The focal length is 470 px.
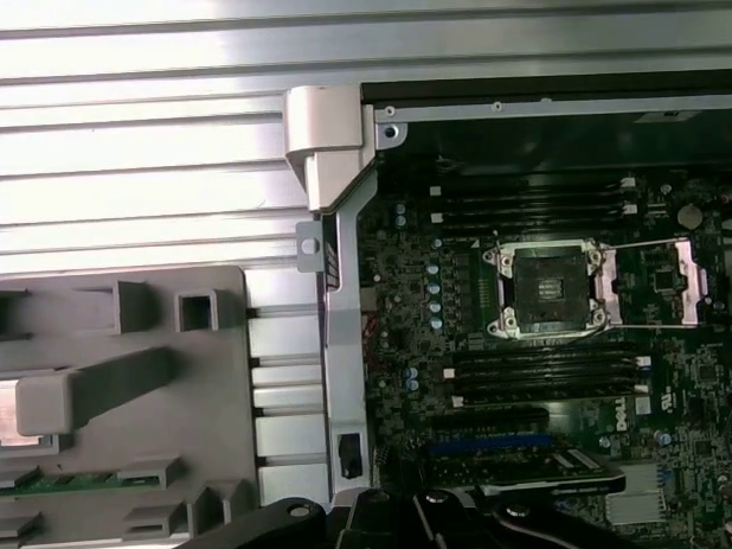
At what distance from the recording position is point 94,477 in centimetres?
35.5

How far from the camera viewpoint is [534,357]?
0.359 m

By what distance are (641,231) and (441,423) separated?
218 mm

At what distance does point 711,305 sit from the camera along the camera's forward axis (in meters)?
0.363

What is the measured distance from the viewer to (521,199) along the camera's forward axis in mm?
364

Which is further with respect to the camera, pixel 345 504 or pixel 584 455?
pixel 584 455

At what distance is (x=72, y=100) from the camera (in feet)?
1.260

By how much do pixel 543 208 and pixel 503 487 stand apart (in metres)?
0.206

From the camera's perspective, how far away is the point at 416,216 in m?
0.362

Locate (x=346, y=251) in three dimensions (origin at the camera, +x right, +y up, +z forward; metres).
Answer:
(-0.009, 0.011, 0.226)

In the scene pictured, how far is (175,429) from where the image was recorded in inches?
14.46

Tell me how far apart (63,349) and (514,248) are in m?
0.363

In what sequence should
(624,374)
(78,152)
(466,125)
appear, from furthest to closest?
(78,152) > (624,374) > (466,125)

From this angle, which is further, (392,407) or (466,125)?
(392,407)

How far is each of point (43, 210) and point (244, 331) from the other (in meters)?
0.192

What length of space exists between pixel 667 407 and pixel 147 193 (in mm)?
447

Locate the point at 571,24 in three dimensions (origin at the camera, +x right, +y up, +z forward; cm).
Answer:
(17.1, 20.8, 38.8)

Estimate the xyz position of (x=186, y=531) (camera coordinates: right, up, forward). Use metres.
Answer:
(-0.136, -0.194, 0.349)

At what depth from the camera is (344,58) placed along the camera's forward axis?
1.269 ft

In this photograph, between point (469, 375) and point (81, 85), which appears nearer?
point (469, 375)

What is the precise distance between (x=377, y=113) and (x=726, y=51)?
35.9 cm

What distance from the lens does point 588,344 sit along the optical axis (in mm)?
360

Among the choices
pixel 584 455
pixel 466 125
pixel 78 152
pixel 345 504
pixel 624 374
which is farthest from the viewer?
pixel 78 152
